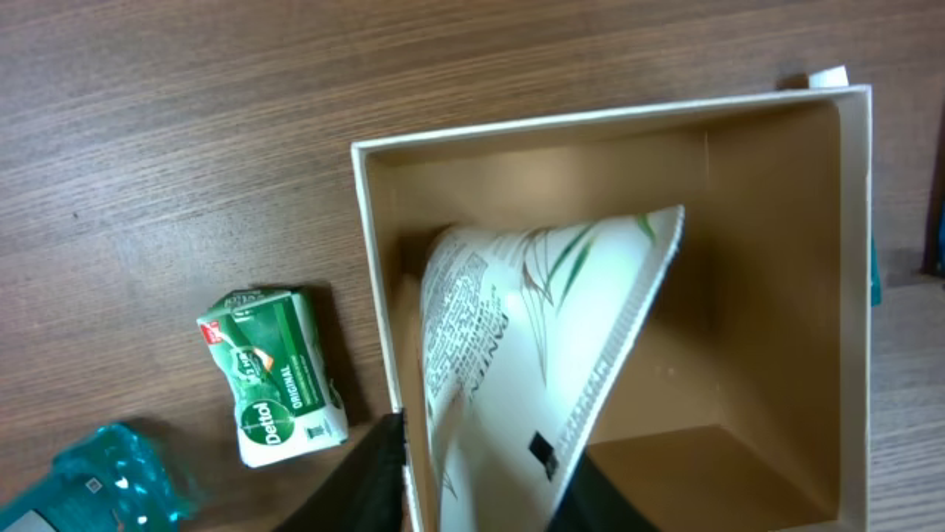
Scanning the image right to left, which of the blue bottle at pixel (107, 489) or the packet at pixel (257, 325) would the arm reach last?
The blue bottle.
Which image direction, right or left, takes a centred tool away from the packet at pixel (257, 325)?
Right.
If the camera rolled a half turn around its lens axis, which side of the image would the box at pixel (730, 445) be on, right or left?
Left.
